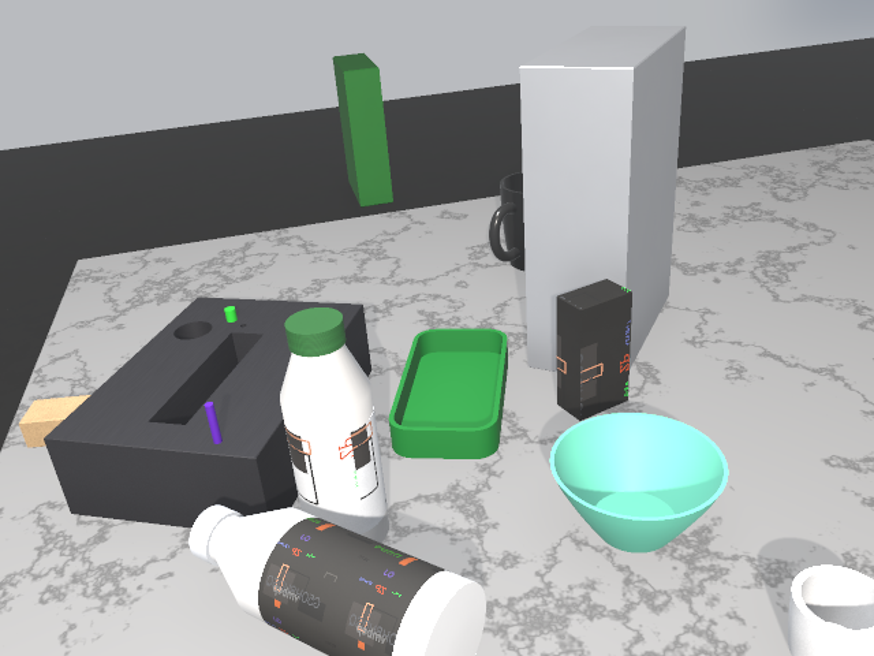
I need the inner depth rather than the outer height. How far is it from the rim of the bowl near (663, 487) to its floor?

about 40mm

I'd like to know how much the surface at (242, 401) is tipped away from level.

about 0 deg

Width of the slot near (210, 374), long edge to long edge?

about 26mm

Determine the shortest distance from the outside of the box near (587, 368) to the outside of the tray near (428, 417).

about 38mm

